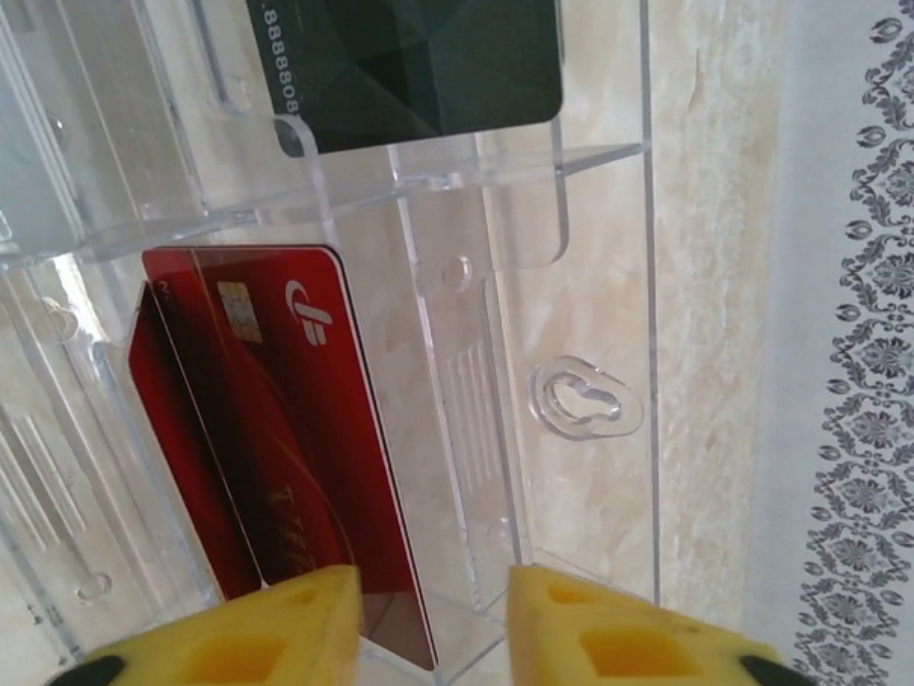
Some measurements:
Is there more horizontal room between the red VIP card at pixel (271, 305) and the right edge of the photo than between it and the left edge?
[1] yes
[2] no
1
If the image were displayed upside down on a monitor, which of the black VIP card at pixel (375, 71) or the red VIP card at pixel (271, 305) would a viewer see further up the screen?
[1] the red VIP card
[2] the black VIP card
1
With x growing to the right, is centre_x minus the red VIP card at pixel (271, 305)'s x less than zero?
[1] yes
[2] no
2
